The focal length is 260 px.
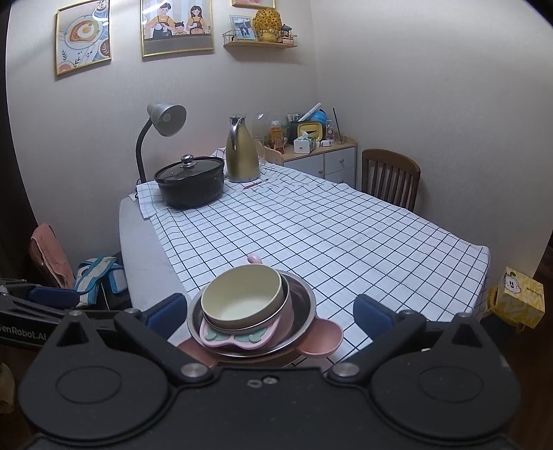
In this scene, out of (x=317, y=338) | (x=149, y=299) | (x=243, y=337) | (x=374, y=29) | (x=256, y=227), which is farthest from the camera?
(x=374, y=29)

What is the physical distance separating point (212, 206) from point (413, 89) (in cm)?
115.6

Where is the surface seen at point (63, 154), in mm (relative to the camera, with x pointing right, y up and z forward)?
(-987, 378, 871)

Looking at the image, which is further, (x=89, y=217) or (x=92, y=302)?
(x=89, y=217)

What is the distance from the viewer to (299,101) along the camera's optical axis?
1507 millimetres

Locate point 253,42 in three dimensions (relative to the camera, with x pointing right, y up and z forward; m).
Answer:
(-0.101, 1.022, 1.081)

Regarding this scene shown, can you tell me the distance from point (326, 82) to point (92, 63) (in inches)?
55.11

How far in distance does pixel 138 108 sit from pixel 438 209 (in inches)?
64.00

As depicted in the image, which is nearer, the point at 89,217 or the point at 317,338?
the point at 317,338

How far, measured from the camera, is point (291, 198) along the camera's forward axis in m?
0.872

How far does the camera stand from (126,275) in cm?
56.3

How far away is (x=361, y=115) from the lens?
4.487 ft

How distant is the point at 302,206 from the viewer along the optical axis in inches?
32.13

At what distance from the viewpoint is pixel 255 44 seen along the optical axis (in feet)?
3.735

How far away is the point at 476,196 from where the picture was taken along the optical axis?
965mm

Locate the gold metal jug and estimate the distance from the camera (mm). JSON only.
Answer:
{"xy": [241, 156], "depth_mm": 1008}

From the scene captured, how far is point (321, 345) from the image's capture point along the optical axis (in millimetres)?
320

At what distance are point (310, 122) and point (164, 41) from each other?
3.143 ft
